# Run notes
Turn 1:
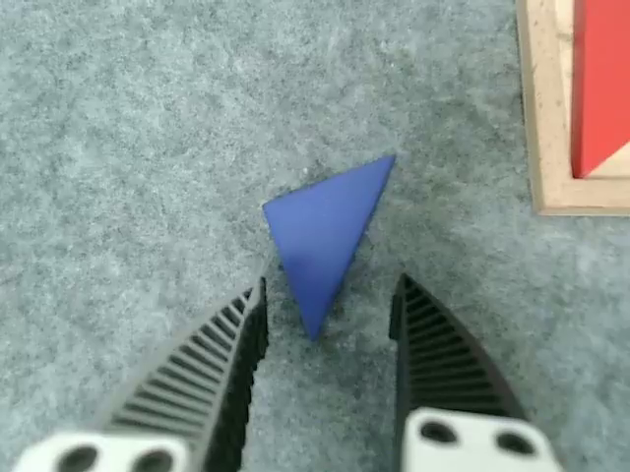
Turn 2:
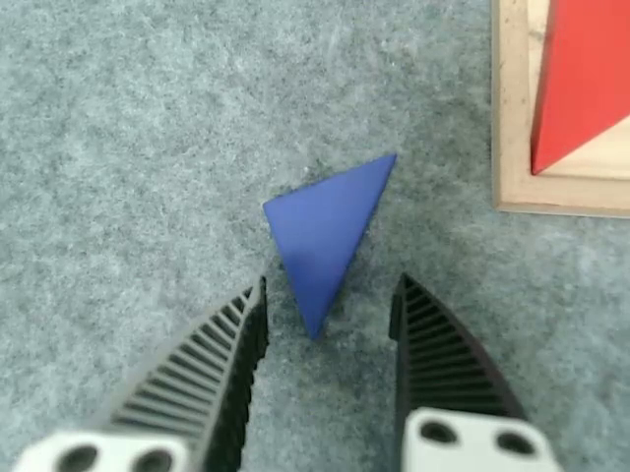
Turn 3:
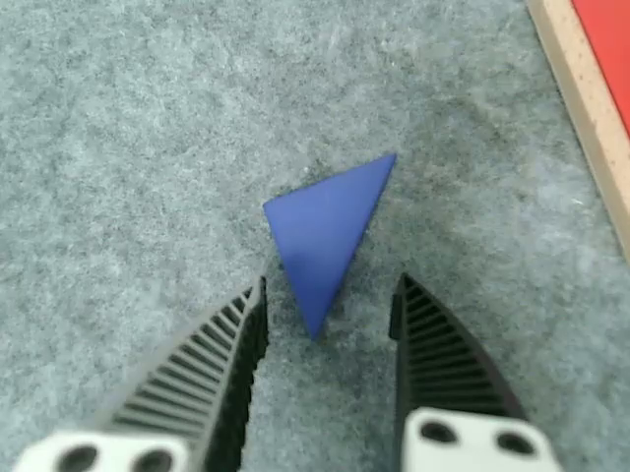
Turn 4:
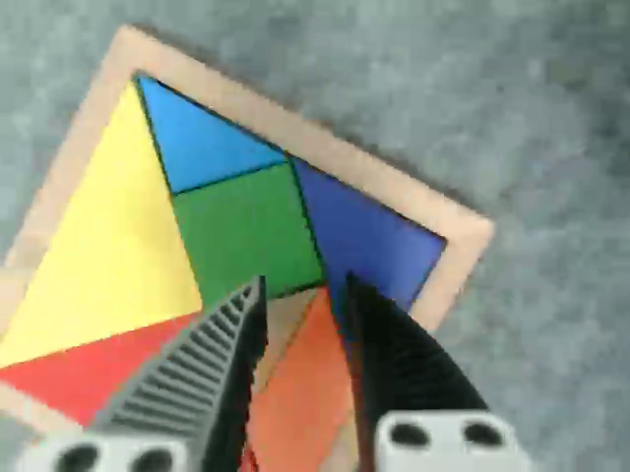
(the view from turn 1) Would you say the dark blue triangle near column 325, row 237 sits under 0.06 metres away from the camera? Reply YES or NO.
NO.
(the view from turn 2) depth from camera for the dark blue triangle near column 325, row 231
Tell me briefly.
0.126 metres, roughly.
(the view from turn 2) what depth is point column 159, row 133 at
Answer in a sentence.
It's about 0.137 metres away.
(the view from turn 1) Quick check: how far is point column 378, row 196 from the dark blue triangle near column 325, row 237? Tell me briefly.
~0.019 metres
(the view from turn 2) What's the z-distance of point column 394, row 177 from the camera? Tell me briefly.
About 0.135 metres from the camera.
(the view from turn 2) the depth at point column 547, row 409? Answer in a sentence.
I'd say 0.128 metres.
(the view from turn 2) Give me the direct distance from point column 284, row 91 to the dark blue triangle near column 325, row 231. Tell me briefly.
Roughly 0.046 metres in a straight line.
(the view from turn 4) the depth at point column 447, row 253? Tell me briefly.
Depth: 0.129 metres.
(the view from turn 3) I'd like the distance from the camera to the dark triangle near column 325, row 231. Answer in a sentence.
It's about 0.126 metres away.
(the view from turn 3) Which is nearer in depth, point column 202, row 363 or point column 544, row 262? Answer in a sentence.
That's point column 202, row 363.
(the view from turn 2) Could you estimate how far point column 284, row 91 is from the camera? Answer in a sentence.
I'd say 0.138 metres.
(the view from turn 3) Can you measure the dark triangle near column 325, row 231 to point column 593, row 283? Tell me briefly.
Estimated: 0.080 metres.
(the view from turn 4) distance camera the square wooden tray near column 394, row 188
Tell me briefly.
Close to 0.126 metres.
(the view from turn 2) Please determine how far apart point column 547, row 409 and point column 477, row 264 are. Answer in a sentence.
I'd say 0.045 metres.
